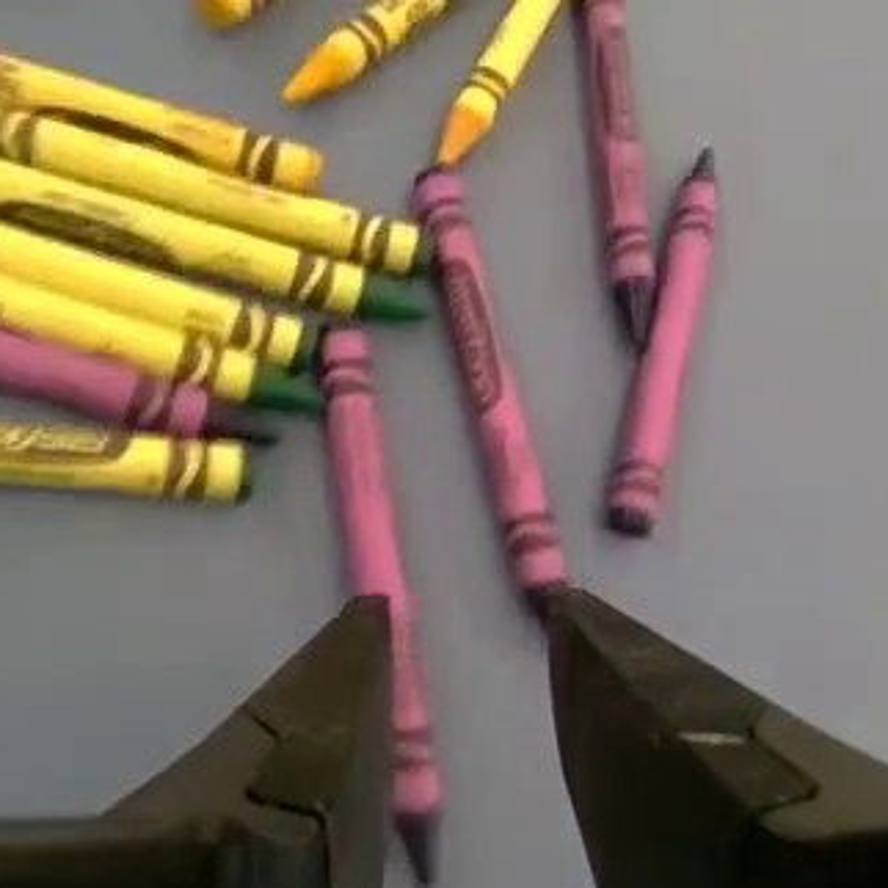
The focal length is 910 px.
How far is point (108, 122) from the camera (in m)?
0.150
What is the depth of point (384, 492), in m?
0.150
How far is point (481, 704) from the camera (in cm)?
15.1
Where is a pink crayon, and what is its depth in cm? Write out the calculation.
Position in the image: (357, 431)
Edge pixels: (336, 329), (430, 881)
Size in the image = √((430 − 336)² + (881 − 329)²) = 560 px
Physical size ≈ 9.1 cm
Distance = focal length × physical size / size in the image = 910 × 9.1 / 560 = 14.8 cm
